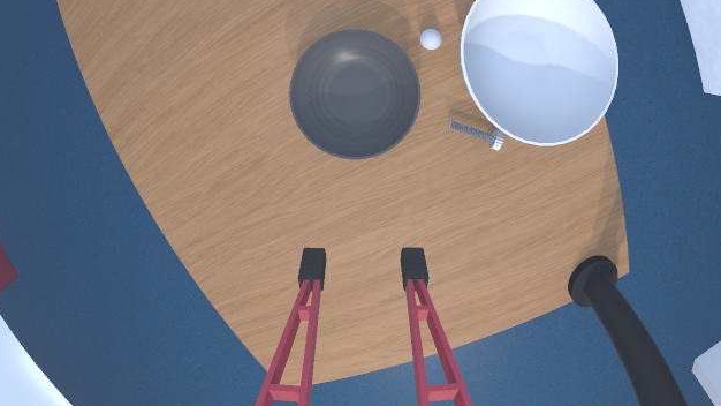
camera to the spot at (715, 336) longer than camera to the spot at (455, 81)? Yes
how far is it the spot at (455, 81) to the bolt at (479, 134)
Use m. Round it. ~0.07 metres
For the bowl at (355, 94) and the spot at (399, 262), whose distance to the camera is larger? The spot at (399, 262)
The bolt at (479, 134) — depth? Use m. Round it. ~0.39 metres
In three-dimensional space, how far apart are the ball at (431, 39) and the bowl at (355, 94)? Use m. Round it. ~0.11 metres
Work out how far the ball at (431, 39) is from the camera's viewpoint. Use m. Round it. ~0.35 metres
